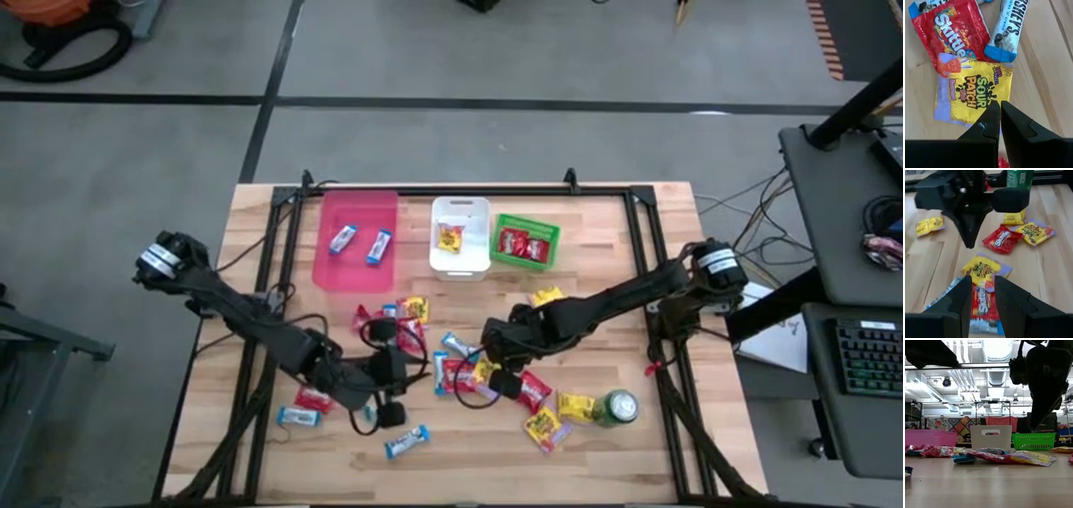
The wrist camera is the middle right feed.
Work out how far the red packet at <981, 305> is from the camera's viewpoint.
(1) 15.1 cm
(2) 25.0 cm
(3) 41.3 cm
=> (2)
